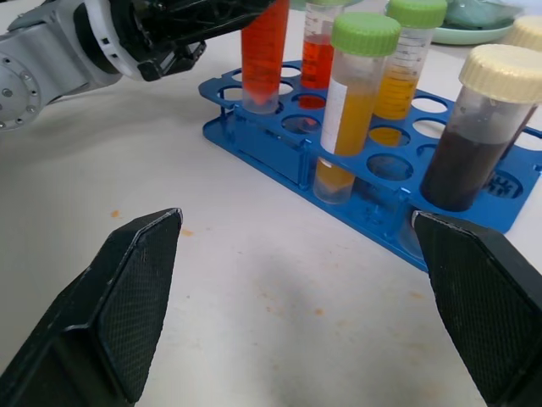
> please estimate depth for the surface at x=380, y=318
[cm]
18.3 cm
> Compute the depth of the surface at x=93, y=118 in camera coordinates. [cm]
32.5 cm
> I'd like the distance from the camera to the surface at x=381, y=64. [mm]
167 mm
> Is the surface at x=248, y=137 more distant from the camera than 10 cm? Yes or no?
yes
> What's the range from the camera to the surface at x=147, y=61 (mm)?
210 mm
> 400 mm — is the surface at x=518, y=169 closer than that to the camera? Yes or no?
yes
